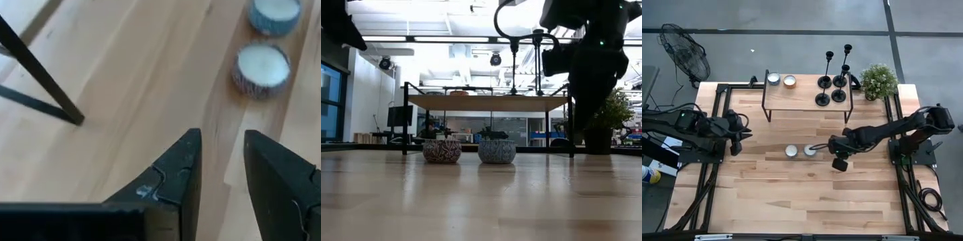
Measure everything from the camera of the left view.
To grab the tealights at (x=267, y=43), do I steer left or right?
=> Right, judging by the image.
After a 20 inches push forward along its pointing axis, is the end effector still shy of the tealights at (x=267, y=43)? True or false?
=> False
